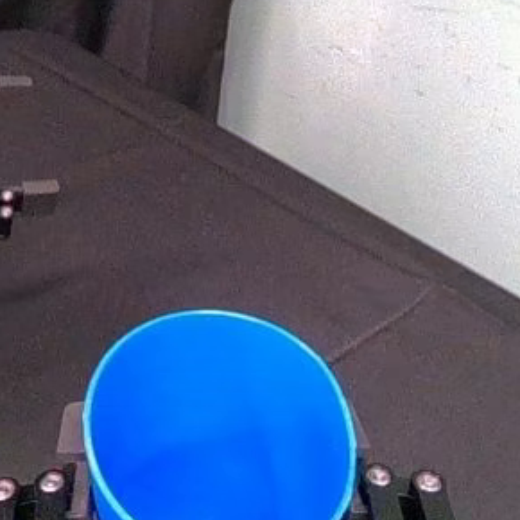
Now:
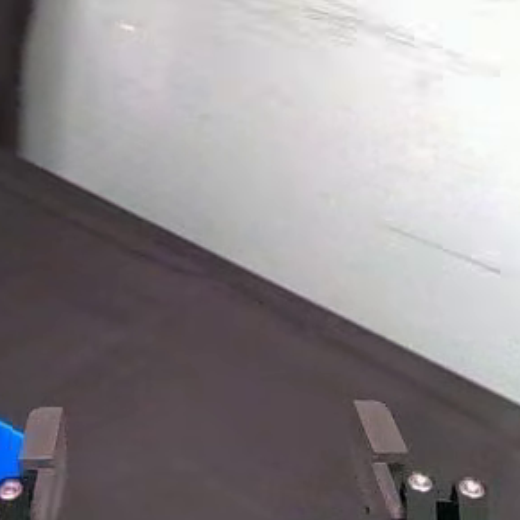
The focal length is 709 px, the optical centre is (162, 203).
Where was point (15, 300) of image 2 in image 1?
[229, 289]
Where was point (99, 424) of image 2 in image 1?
hidden
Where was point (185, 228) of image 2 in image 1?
[384, 208]
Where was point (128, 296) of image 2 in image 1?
[348, 295]
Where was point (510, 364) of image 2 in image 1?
out of view
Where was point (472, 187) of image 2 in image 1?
out of view
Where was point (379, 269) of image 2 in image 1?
out of view
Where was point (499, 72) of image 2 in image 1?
out of view
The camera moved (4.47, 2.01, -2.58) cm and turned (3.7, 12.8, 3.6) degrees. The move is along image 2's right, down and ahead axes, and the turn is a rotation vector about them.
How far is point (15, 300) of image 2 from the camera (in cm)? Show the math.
In image 1: (229, 289)
Lens distortion: small
Without the rotation = (229, 289) rotated by (-3.7, -12.8, -3.6) degrees = (77, 337)
Shift in x = 77 - 15 = 62 px
Pixels from centre = 77 - 162 = -85 px
Depth = (focal length × move right - pixels from centre × move ahead) / shift = (709 × 4.47 - (-85) × (-2.58)) / 62 = (3169.23 - 219.3) / 62 = 2949.93 / 62 = 47.6 cm
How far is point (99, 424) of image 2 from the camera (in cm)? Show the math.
In image 1: hidden, so can't triangulate
Depth by eye ≈ 38.4 cm
